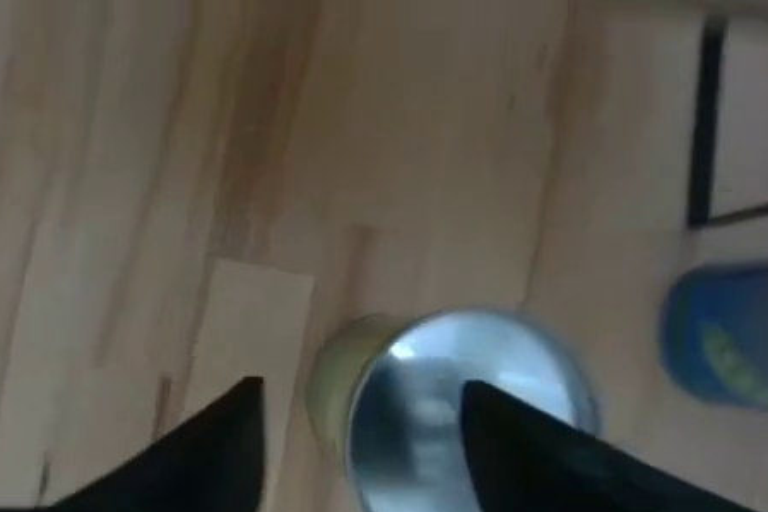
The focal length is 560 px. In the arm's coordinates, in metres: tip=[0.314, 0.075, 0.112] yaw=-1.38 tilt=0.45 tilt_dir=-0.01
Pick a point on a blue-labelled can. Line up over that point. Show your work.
Blue-labelled can: pixel (763, 327)
Where the gripper would land: (355, 401)
Gap right in the image ~ 0.157 m
Gap up in the image ~ 0.022 m
Image right, in the arm's axes = (cos(yaw), sin(yaw)) = (cos(-1.38), sin(-1.38)) = (0.190, -0.982)
Image up, in the arm's axes = (-sin(yaw), cos(yaw)) = (0.982, 0.190)
Move = gap right * image right + gap up * image up = 0.157 * (0.190, -0.982) + 0.022 * (0.982, 0.190) = (0.051, -0.150) m
Target = tip + move = (0.314, 0.075) + (0.051, -0.150) = (0.365, -0.075) m
Length of the move = sqrt(0.051**2 + (-0.150)**2) = 0.158 m
Already lined up (within 0.02 m)? 0.158 >= 0.02, so no
